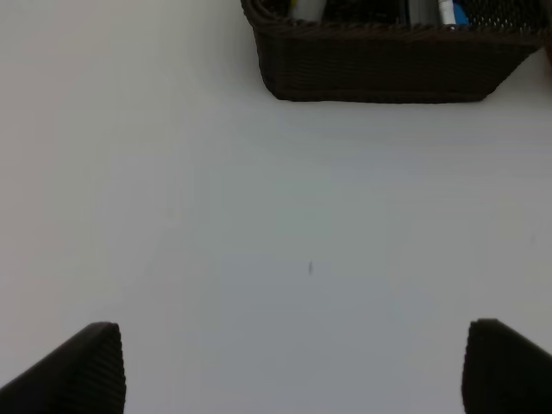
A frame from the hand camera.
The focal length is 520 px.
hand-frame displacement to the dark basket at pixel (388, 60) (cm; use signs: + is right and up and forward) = +9.6, +1.4, +38.6
